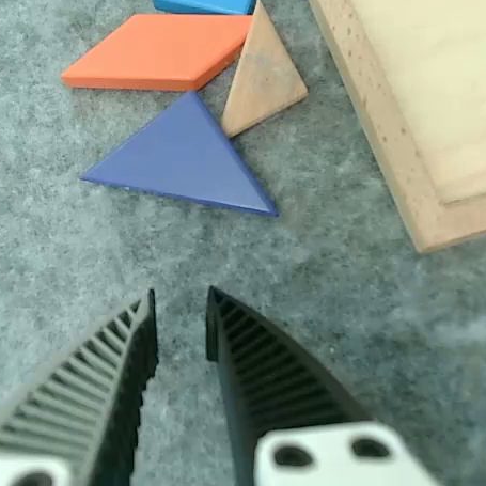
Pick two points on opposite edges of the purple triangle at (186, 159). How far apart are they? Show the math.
Real size ≈ 3.3 cm
Opposite edges: (179, 198), (198, 96)
Size in the image = sqrt((198 - 179)^2 + (198 - 96)^2) = 104 px
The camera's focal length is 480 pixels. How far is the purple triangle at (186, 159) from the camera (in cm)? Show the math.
Distance from the camera = focal length * real size / size in the image = 480 * 3.3 / 104 = 15.2 cm
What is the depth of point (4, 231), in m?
0.171
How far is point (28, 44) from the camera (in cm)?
18.8
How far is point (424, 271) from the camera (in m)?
0.145
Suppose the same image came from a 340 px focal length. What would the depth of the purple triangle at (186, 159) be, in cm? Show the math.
Distance from the camera = focal length * real size / size in the image = 340 * 3.3 / 104 = 10.8 cm
